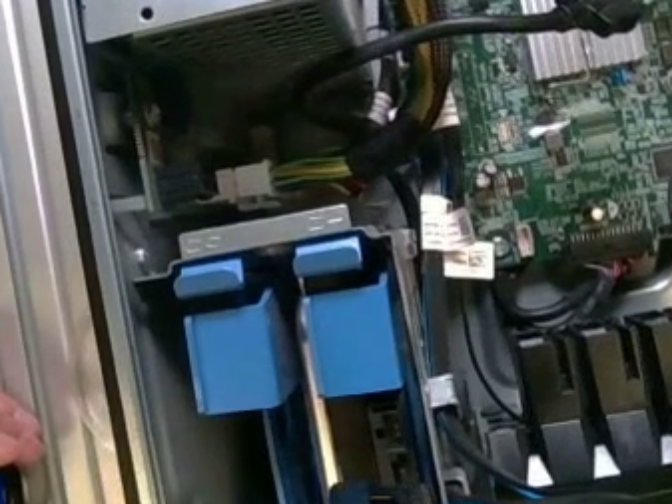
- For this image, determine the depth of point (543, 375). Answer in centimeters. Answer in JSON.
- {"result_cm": 25.5}
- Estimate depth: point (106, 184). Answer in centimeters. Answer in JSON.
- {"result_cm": 19.5}
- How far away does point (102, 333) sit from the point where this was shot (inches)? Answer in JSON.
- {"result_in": 7.6}
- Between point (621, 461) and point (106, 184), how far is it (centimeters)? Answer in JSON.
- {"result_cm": 17.6}
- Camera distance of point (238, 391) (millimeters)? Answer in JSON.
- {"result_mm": 203}
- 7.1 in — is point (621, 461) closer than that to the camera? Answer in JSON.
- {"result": false}
